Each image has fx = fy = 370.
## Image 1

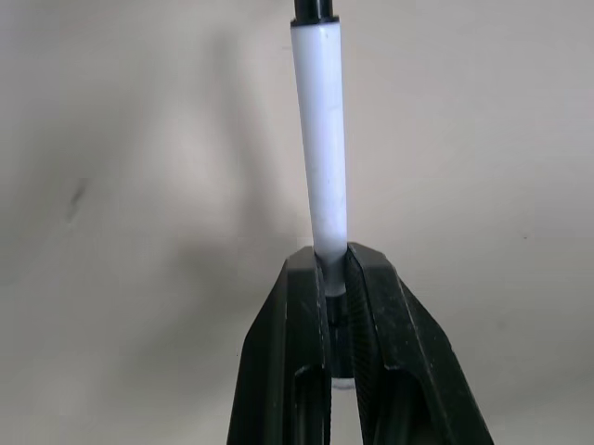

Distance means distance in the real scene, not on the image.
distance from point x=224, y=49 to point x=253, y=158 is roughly 3 cm
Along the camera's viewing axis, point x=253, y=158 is 12 cm out.
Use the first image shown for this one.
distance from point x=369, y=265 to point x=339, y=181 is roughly 2 cm
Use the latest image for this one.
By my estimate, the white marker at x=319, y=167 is 8 cm from the camera.
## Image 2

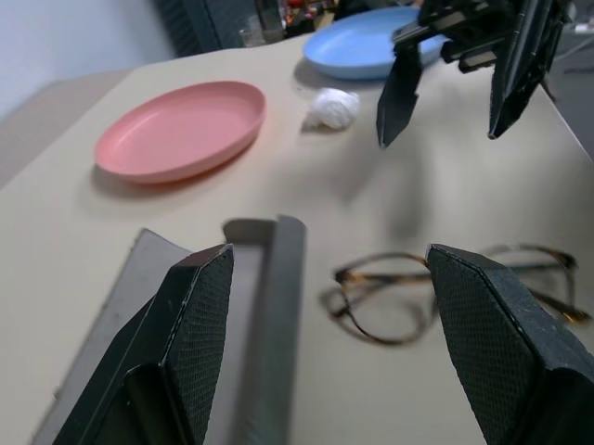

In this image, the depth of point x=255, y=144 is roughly 39 cm.
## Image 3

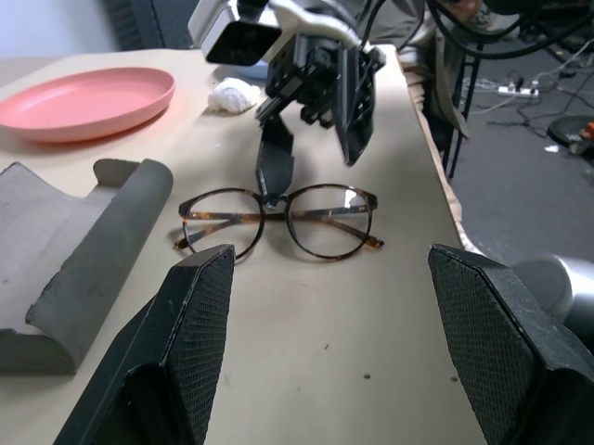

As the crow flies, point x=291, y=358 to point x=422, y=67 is 109 cm.
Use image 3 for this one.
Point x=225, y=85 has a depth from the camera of 42 cm.
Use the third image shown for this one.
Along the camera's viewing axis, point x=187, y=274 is 8 cm out.
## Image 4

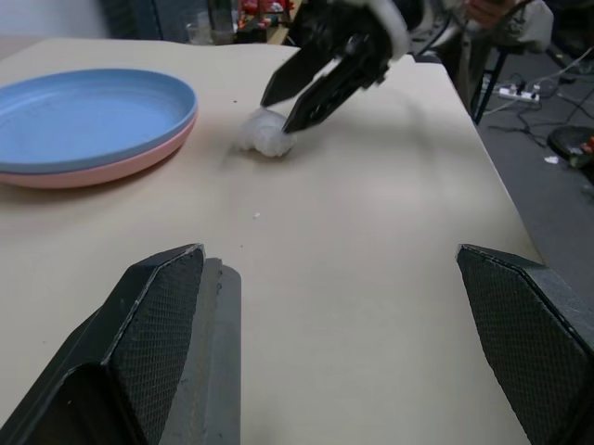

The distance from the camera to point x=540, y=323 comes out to 7 cm.
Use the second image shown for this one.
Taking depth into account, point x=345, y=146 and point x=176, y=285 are 30 cm apart.
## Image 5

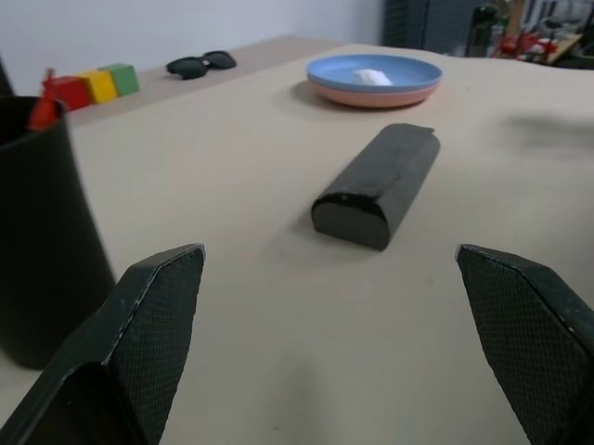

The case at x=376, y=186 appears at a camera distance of 26 cm.
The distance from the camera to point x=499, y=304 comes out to 8 cm.
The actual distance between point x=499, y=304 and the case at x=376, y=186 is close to 18 cm.
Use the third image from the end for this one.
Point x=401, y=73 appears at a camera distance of 49 cm.
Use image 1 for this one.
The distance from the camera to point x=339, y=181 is 8 cm.
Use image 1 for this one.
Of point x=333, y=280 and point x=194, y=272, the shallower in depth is point x=333, y=280.
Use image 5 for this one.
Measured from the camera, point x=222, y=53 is 71 cm away.
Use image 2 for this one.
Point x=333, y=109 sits 37 cm from the camera.
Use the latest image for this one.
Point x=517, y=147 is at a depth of 38 cm.
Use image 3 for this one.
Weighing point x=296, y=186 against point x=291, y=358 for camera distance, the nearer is point x=291, y=358.
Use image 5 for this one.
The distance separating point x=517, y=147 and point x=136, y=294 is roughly 41 cm.
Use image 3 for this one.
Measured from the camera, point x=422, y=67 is 106 cm away.
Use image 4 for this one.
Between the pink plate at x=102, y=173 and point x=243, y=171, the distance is 11 cm.
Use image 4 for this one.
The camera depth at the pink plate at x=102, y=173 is 28 cm.
